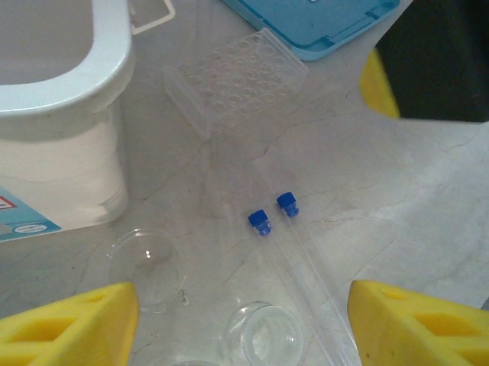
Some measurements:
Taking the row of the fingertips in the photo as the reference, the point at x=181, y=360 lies below it.
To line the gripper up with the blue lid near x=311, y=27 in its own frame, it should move 9.6 centimetres right and 8.7 centimetres up.
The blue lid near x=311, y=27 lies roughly 40.5 centimetres from the fingertips.
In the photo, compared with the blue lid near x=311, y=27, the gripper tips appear lower.
